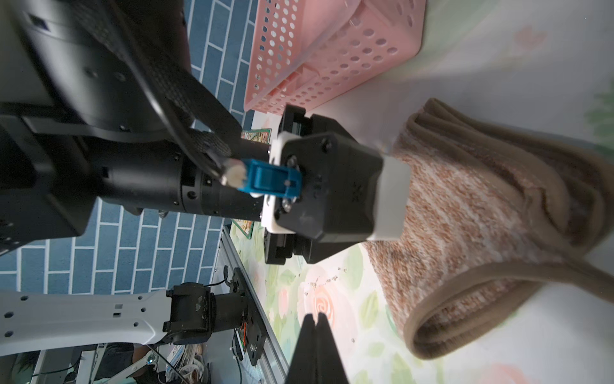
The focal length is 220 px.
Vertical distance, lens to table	0.17 m
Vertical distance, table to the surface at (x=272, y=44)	0.05 m
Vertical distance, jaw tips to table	0.11 m
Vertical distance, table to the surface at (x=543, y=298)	0.00 m
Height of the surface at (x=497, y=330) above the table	0.00 m
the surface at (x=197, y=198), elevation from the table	0.15 m
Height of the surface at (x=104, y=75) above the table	0.20 m
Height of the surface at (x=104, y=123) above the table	0.20 m
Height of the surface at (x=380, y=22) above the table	0.06 m
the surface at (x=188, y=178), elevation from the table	0.16 m
